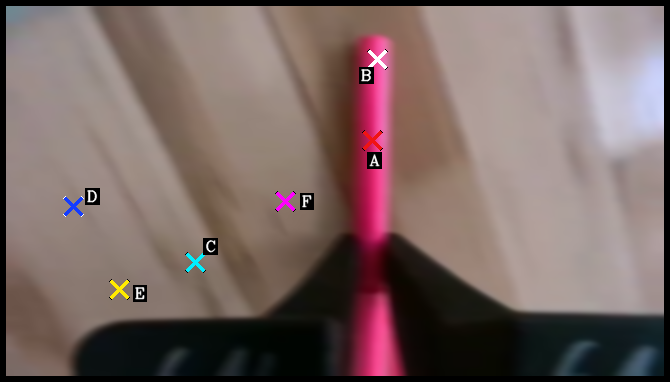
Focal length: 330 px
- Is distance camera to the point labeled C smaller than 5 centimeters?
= no
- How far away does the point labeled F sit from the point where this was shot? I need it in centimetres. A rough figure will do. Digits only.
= 10
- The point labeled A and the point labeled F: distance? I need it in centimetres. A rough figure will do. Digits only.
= 3
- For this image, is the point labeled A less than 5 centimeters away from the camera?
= no
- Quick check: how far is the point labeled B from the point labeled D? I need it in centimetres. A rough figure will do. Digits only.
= 10
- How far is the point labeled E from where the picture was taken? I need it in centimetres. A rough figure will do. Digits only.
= 10
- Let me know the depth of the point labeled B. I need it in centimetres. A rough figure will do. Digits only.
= 9
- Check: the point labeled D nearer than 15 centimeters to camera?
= yes
